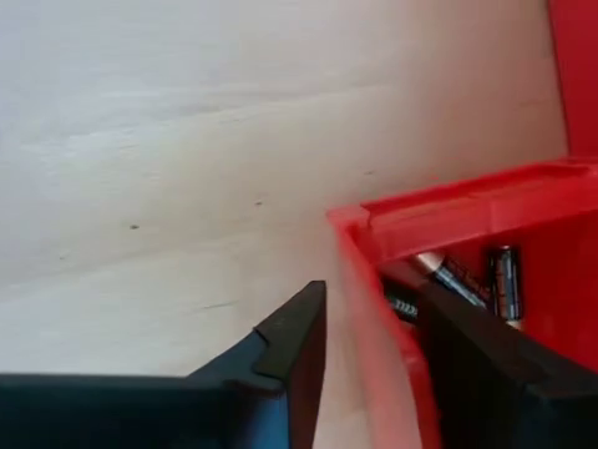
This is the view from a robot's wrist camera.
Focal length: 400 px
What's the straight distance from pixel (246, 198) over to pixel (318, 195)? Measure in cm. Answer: approximately 2.9cm
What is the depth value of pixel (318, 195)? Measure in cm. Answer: approximately 16.6cm
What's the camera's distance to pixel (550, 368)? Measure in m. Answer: approximately 0.058m
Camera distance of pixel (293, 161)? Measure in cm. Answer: approximately 16.2cm
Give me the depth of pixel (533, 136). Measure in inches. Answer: approximately 7.0in
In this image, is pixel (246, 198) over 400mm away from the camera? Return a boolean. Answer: false
